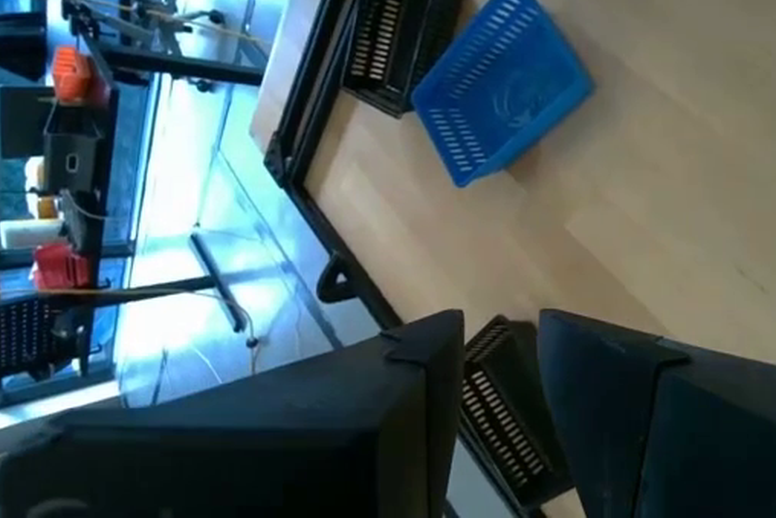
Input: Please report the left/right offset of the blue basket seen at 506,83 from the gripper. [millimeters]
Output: 36 millimeters to the right.
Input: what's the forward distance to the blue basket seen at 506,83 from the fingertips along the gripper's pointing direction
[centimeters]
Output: 41.6 centimeters.
